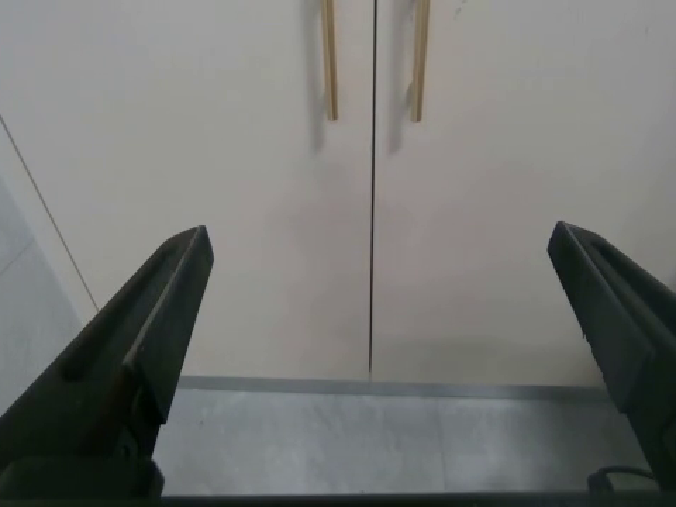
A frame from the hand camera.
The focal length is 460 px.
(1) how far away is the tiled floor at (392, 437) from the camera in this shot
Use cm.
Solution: The depth is 80.6 centimetres.
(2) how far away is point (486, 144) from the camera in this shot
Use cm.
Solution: The depth is 48.5 centimetres.
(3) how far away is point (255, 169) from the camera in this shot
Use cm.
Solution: The depth is 52.3 centimetres.
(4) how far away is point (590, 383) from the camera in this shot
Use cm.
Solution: The depth is 72.1 centimetres.
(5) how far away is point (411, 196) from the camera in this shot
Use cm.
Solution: The depth is 53.3 centimetres.
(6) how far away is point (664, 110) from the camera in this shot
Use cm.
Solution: The depth is 44.8 centimetres.
